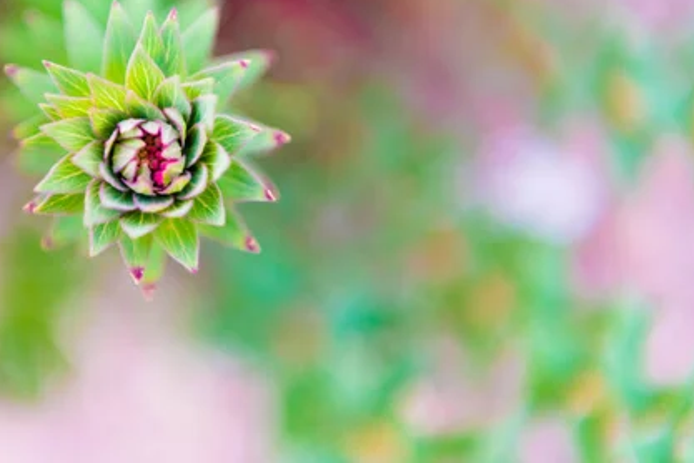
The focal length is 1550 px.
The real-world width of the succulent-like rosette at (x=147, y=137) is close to 3 centimetres.
